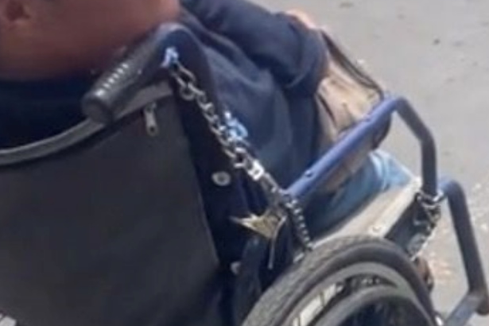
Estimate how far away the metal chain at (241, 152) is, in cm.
232.2
